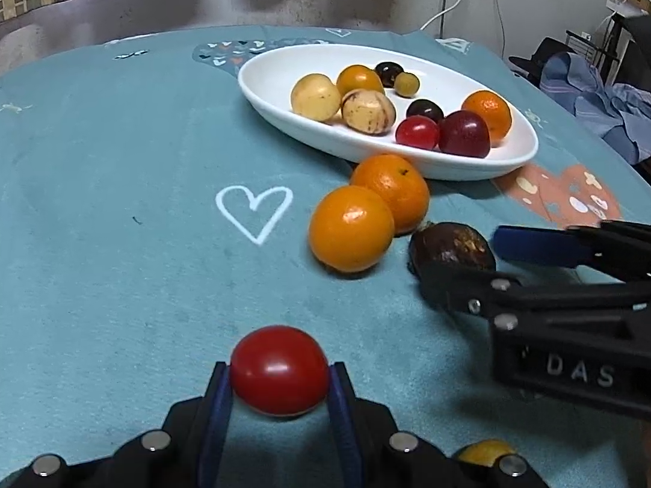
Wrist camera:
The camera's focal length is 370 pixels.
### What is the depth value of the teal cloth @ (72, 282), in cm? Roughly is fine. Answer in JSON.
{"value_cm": 16}

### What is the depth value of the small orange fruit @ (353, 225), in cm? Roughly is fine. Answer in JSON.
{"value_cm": 15}

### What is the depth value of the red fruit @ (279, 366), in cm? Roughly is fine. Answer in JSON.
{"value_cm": 11}

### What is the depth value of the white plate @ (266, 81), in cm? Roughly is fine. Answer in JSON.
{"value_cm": 29}

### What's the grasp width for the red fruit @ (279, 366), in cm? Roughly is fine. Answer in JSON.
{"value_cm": 3}

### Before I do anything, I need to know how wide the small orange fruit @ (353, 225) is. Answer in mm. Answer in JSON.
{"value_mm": 36}

